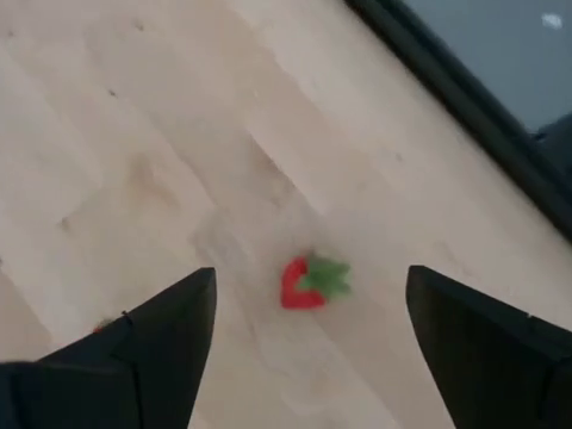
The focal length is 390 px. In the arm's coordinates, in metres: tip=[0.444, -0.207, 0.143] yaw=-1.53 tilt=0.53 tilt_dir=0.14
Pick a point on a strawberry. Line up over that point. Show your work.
Strawberry: at (315, 284)
Spot straight below the gripper: (301, 281)
Gap right in the picture ≈ 0.008 m
Gap up in the picture ≈ -0.001 m
Picture right, in the arm's axes = (cos(yaw), sin(yaw)) = (cos(-1.53), sin(-1.53)) = (0.041, -0.999)
Picture up, in the arm's axes = (-sin(yaw), cos(yaw)) = (0.999, 0.041)
Move = gap right · picture right + gap up · picture up = 0.008 · (0.041, -0.999) + (-0.001) · (0.999, 0.041) = (-0.001, -0.008) m
Goal = tip + move = (0.444, -0.207) + (-0.001, -0.008) = (0.443, -0.215) m
Distance to move = √((-0.001)² + (-0.008)²) = 0.008 m
Lined up already (within 0.02 m)? 0.008 < 0.02, so yes
